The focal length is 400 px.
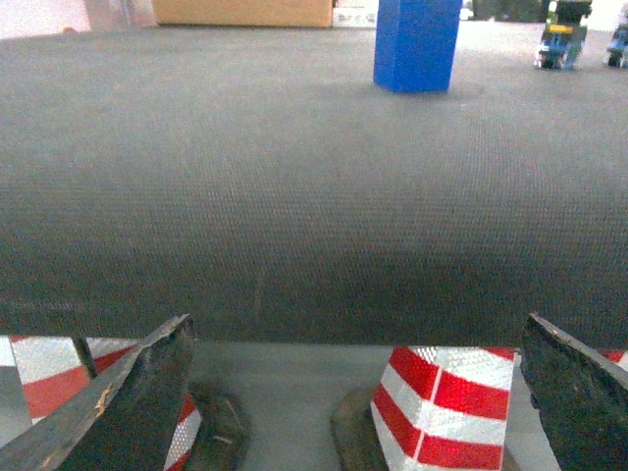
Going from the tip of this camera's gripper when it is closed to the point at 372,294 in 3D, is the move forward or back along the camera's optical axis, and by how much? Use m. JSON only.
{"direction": "forward", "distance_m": 0.058}

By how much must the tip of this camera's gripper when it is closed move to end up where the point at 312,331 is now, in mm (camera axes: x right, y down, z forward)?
(-13, 13, 66)

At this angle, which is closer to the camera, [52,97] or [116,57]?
[52,97]

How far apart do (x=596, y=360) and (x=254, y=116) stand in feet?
0.710

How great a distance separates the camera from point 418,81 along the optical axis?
0.287 metres

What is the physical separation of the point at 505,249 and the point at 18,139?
247 millimetres

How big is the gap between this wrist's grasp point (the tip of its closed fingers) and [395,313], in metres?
0.064

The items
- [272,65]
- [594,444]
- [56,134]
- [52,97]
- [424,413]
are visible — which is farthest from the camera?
[424,413]

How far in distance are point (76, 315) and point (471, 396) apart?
0.593 metres

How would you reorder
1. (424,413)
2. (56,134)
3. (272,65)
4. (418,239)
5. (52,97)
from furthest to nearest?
(424,413) > (272,65) > (52,97) > (56,134) > (418,239)

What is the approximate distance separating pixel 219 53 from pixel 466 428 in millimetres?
660

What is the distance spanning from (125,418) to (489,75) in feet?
1.325

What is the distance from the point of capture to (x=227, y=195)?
16.4cm

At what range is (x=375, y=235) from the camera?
0.155m

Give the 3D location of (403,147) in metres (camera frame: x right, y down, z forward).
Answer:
(0.039, -0.047, 0.193)

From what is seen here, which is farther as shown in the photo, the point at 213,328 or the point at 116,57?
the point at 116,57

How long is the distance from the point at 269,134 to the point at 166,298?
101 mm

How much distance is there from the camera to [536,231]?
15.5 cm

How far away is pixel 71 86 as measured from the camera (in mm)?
321

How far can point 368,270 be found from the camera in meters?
0.156

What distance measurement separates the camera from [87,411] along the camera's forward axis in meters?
0.067

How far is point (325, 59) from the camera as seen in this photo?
44.5 cm

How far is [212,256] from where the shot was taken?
0.159 metres

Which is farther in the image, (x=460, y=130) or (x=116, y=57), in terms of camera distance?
(x=116, y=57)

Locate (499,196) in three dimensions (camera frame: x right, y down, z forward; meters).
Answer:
(0.072, -0.020, 0.161)

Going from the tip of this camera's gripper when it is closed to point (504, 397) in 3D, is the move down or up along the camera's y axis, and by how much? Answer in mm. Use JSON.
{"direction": "down", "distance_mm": 222}

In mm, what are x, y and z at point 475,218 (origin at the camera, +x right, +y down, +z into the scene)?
(60, -10, 157)
